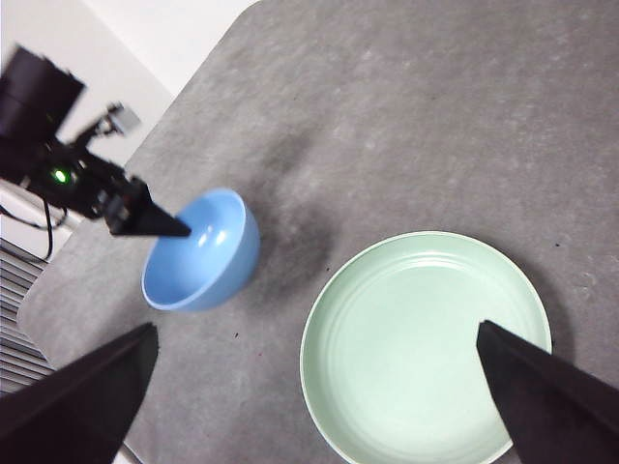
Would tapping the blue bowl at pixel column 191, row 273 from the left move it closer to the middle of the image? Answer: yes
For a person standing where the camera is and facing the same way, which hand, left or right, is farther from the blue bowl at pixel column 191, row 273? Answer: right
